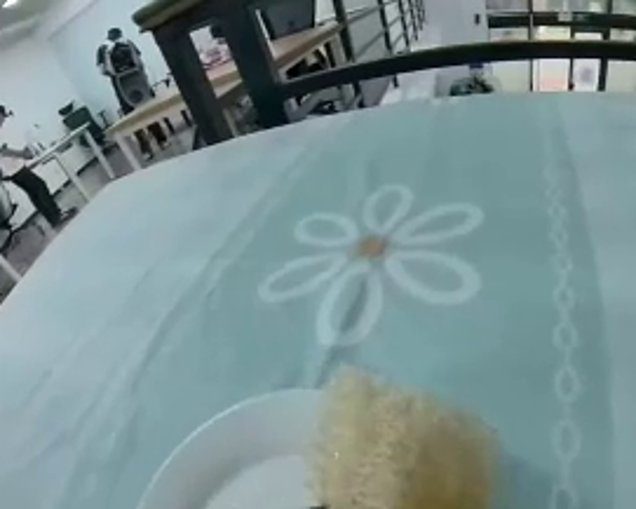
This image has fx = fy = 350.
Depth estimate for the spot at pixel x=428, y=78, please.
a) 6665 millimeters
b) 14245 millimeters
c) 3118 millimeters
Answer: c
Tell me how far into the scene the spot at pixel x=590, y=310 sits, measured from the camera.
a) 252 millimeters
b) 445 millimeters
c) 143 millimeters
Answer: c
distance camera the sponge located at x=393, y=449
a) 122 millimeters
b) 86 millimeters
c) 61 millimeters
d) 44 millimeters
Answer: b
